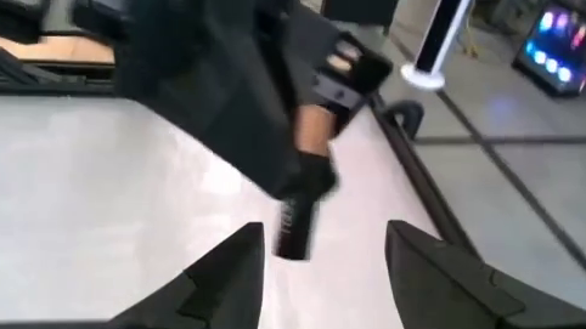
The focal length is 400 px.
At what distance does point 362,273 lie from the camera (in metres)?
0.411

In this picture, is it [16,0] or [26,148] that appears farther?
[26,148]

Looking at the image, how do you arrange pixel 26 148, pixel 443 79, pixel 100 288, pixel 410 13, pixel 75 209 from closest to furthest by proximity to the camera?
1. pixel 100 288
2. pixel 75 209
3. pixel 26 148
4. pixel 443 79
5. pixel 410 13

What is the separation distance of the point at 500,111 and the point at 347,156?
2370 millimetres

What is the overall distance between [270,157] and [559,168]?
251.4cm

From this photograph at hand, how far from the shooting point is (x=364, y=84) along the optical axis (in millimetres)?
212

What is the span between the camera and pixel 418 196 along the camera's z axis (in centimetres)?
52.5

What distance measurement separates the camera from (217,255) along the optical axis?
0.268ft

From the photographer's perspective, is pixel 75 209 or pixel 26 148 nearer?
pixel 75 209

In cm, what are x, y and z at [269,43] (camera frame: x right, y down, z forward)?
(-0.9, -4.7, 15.4)

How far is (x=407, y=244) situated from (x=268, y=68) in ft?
0.231

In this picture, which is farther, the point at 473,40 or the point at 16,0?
the point at 473,40

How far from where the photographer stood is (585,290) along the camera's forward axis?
4.968ft

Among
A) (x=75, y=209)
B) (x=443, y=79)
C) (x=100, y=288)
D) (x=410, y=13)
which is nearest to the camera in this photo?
(x=100, y=288)

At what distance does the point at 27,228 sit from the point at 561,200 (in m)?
2.224

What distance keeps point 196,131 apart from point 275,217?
1.081ft

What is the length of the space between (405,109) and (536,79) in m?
2.937

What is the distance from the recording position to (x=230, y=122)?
124 mm

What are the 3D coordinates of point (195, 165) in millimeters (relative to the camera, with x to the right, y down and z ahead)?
(-125, 2, 499)

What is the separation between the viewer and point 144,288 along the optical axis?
360mm

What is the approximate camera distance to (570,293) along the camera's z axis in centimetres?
149.7

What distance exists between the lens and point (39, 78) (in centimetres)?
55.4

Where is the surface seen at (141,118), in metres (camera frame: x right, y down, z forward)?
(-0.216, -0.066, 0.558)
